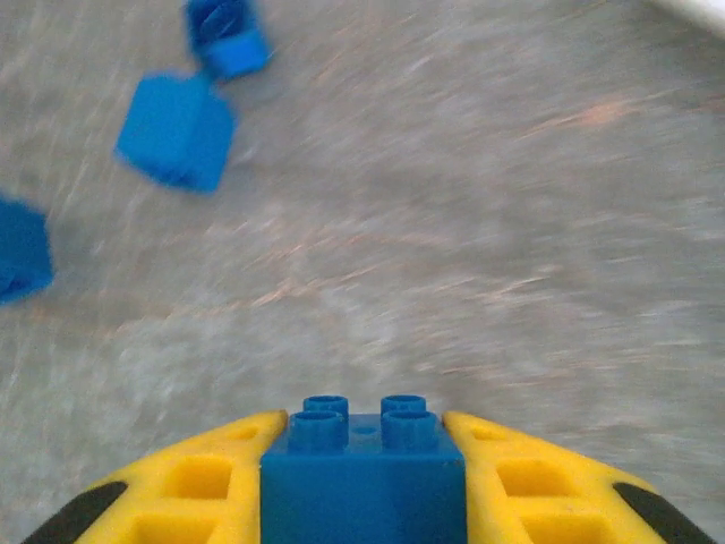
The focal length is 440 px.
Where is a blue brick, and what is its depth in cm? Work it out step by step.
Pixel: (26, 265)
Edges: (26, 205), (26, 295)
Apparent span = 295 − 205 = 90 px
Physical span ≈ 4.3 cm
Depth = focal length × physical span ÷ apparent span = 440 × 4.3 ÷ 90 = 21.0 cm
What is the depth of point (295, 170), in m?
0.203
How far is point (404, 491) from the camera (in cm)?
6.4
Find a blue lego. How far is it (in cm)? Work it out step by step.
Pixel: (358, 478)
Edges: (261, 469), (463, 469)
Apparent span = 463 − 261 = 202 px
Physical span ≈ 3.1 cm
Depth = focal length × physical span ÷ apparent span = 440 × 3.1 ÷ 202 = 6.8 cm
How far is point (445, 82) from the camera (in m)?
0.201
